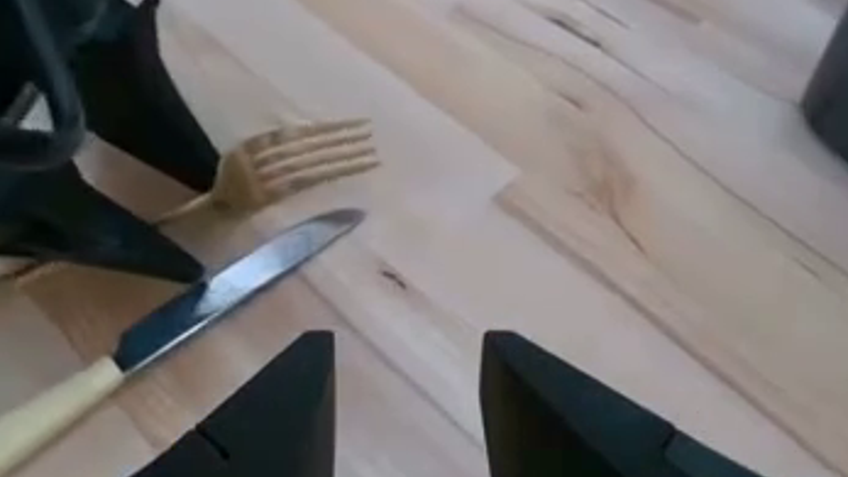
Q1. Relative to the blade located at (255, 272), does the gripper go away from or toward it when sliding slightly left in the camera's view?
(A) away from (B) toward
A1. B

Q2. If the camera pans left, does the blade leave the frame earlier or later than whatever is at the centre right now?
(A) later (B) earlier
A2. A

